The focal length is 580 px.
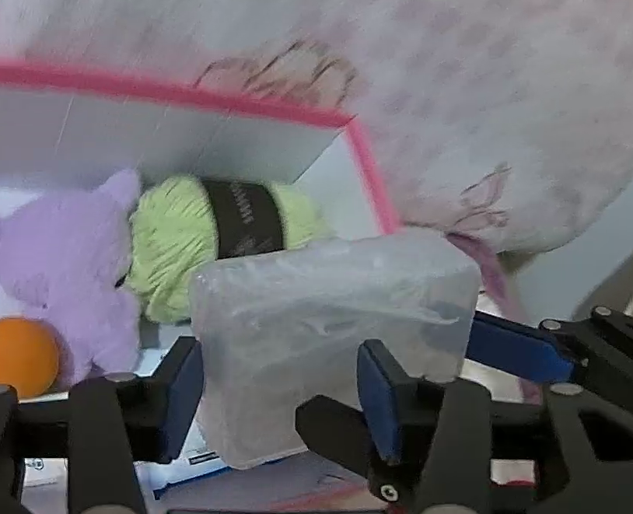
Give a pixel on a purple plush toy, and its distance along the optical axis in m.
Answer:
(68, 259), 0.275 m

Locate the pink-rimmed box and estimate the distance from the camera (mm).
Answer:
(84,80), 248 mm

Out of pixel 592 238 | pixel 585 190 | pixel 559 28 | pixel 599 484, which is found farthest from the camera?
pixel 592 238

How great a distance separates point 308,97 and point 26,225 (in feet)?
0.562

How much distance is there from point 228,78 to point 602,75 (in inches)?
10.69

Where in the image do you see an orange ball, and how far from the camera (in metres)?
(15,352), 0.237 metres

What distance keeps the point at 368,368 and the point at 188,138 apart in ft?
0.705

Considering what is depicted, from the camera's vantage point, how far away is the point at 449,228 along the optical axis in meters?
0.474

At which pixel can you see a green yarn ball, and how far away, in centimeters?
(177, 243), 28.4 centimeters

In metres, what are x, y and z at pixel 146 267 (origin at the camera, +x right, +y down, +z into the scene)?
(-0.087, 0.006, 0.291)

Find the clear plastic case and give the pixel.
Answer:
(333,313)

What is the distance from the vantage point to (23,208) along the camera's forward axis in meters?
0.279

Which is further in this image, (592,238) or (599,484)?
(592,238)

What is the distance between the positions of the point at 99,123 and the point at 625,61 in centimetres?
36.1

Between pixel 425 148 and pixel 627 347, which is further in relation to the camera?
pixel 425 148

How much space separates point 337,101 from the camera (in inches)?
13.14

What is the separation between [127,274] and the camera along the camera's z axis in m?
0.300

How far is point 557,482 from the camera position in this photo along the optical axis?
0.246 feet

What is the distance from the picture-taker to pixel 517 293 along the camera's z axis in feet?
3.200

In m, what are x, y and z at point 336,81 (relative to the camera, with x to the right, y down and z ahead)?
(0.012, -0.100, 0.321)

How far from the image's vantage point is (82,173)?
0.308 meters

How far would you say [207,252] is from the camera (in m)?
0.288
